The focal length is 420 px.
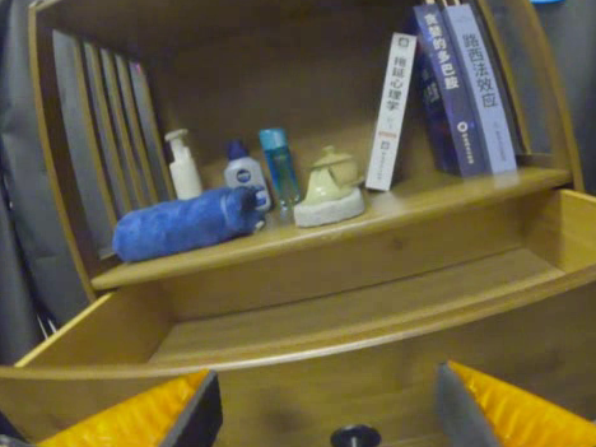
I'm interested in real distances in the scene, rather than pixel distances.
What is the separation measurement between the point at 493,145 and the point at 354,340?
405 millimetres

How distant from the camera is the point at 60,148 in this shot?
417 millimetres

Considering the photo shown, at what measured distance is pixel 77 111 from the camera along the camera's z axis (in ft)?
2.502

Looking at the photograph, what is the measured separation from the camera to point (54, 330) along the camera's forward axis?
0.802 metres

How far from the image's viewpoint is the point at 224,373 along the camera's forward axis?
17.9 cm

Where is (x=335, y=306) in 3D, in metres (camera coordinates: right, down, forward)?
(0.045, 0.116, 0.500)

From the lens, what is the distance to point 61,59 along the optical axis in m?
0.733

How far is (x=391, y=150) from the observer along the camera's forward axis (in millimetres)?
554

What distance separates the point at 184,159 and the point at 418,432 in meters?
0.594

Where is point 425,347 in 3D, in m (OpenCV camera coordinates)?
(0.055, 0.063, 0.170)

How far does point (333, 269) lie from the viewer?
536 millimetres

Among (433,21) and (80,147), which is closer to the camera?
(433,21)

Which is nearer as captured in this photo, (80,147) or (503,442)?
(503,442)

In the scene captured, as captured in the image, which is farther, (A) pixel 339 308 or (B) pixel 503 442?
(A) pixel 339 308

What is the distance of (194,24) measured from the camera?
0.594m

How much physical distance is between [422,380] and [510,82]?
44.1 cm

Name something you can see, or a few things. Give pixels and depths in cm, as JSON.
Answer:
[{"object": "blue towel roll", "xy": [184, 224], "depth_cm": 45.8}, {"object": "drawer", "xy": [397, 339], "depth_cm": 17.0}, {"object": "desk", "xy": [397, 219], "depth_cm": 38.2}]

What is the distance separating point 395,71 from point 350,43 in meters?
0.212
